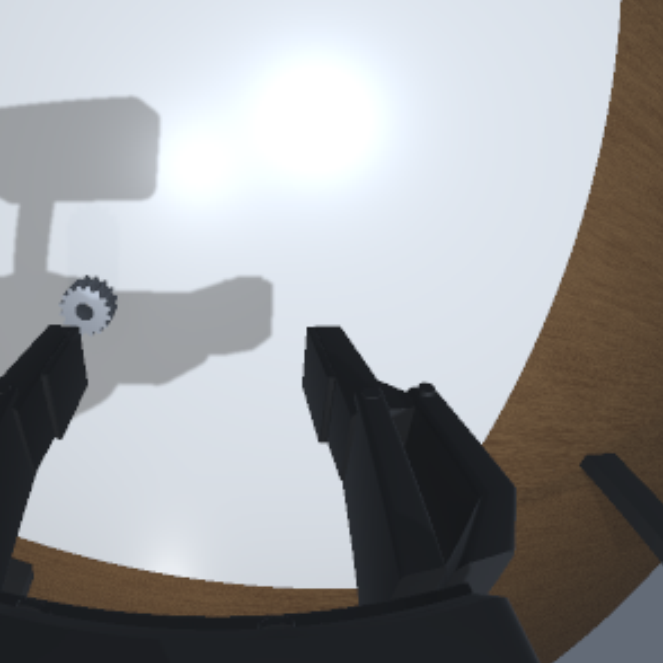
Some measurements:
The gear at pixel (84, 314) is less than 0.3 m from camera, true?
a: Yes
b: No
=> a
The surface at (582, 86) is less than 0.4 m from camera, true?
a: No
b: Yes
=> b
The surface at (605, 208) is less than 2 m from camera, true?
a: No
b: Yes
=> b
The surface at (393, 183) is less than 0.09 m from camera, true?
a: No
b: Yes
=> a
